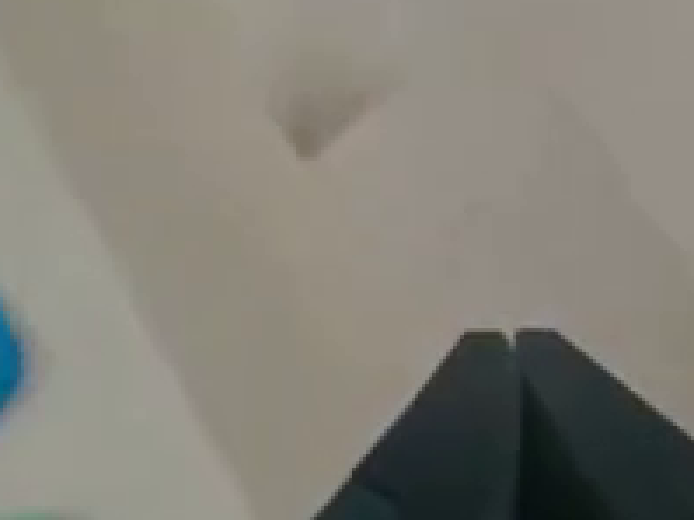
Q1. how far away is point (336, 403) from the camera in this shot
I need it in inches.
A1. Its depth is about 8.6 inches.

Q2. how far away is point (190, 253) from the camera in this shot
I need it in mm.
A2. Estimated at 234 millimeters.

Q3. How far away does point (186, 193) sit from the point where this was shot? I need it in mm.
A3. Roughly 236 millimeters from the viewpoint.

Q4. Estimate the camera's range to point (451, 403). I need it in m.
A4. Close to 0.089 meters.

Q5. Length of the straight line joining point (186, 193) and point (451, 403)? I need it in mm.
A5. Estimated: 155 millimeters.

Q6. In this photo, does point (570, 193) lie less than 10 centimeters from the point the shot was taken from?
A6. Nope.

